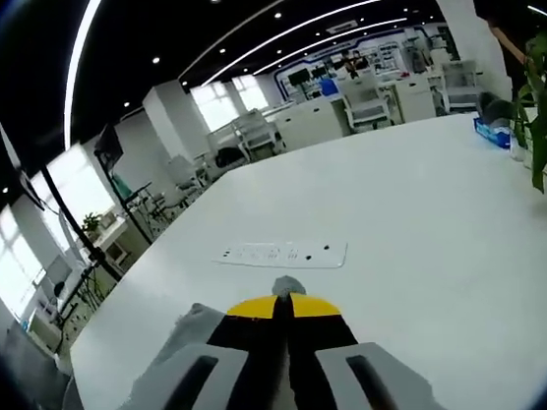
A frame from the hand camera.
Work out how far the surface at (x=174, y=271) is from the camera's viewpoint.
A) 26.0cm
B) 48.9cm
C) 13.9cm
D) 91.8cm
B

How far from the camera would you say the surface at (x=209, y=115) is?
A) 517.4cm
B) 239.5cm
A

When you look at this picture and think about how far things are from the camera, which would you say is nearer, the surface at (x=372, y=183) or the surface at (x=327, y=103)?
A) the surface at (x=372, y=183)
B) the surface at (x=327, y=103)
A

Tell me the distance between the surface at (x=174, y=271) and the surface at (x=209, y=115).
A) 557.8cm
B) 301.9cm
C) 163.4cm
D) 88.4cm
A

